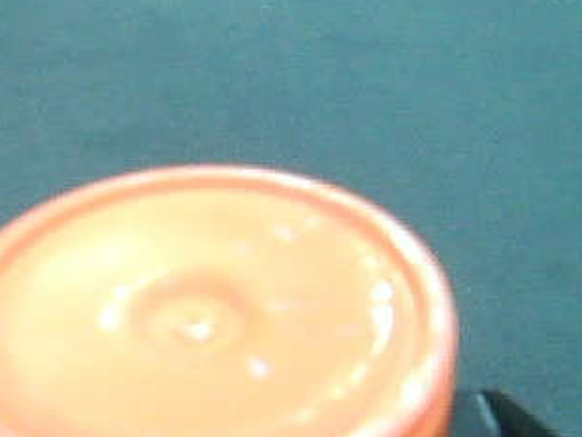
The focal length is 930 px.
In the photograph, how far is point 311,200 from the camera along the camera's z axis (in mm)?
95

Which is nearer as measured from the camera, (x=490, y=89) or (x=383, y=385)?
(x=383, y=385)

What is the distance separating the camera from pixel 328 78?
716 millimetres

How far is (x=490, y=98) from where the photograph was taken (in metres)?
0.70

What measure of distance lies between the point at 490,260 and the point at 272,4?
37.5 cm

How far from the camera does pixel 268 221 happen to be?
0.09 m

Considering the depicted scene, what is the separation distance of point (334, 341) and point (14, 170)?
53.8 cm

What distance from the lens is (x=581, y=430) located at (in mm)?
439

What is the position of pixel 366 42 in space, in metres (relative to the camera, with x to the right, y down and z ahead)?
(0.061, -0.144, 0.767)

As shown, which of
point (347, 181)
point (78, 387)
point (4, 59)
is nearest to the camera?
point (78, 387)

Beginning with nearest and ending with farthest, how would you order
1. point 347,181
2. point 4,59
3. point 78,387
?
point 78,387, point 347,181, point 4,59

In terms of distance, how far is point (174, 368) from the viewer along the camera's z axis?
0.08 meters

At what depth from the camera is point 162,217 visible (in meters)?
0.09

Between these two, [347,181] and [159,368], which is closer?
[159,368]

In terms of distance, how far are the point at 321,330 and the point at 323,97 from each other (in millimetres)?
618

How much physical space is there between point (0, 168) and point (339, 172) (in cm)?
21.9

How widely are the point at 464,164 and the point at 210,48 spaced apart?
0.24 metres

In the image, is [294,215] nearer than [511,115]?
Yes

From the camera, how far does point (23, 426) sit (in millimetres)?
72

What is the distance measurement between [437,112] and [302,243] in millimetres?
604

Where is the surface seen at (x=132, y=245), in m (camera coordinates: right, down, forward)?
(-0.015, 0.003, 0.089)

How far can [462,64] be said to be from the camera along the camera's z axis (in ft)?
2.44

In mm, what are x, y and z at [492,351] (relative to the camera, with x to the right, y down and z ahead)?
(99, 66, 478)
